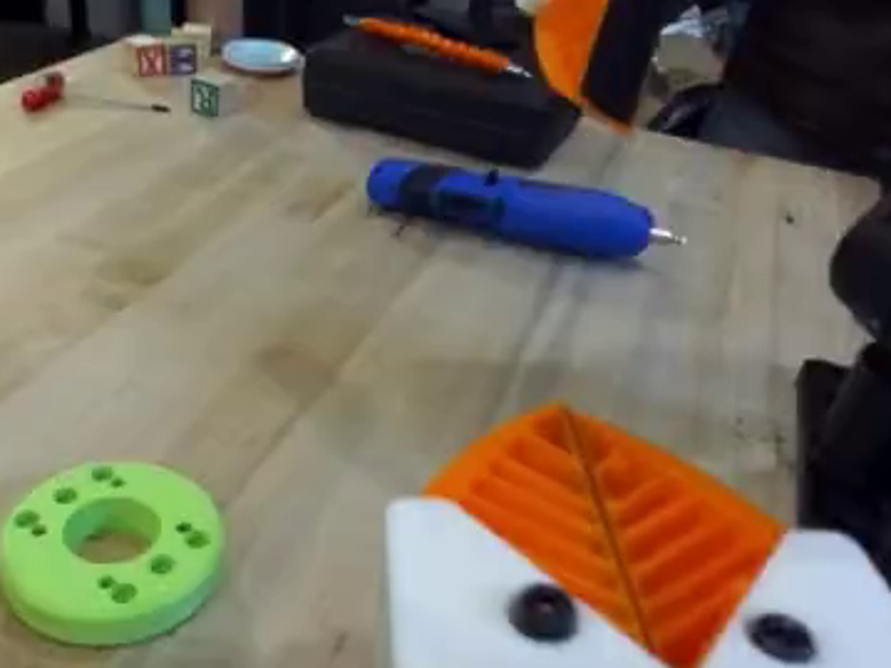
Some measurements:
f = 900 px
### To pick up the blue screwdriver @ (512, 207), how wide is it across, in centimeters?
4.5 cm

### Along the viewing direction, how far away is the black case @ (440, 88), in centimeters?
77.1 cm

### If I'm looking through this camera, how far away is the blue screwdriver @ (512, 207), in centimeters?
64.0 cm

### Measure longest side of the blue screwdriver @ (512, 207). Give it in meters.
0.235 m

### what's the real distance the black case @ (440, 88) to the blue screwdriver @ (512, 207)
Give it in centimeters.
18.7 cm

